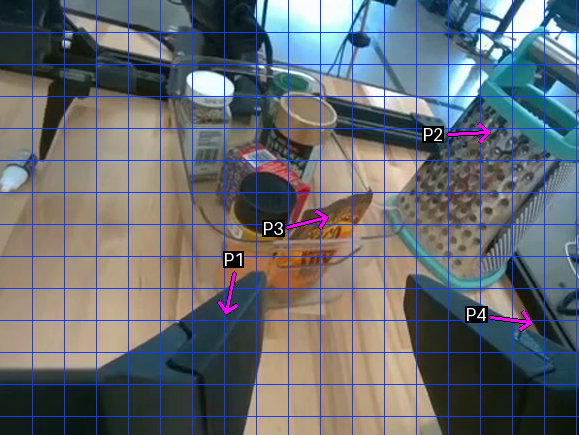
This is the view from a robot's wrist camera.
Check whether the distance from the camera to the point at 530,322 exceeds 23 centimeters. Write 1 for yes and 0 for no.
1

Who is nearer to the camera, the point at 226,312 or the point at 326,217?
The point at 226,312.

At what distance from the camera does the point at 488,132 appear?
40.2 centimeters.

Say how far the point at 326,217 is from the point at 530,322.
31.2 centimeters.

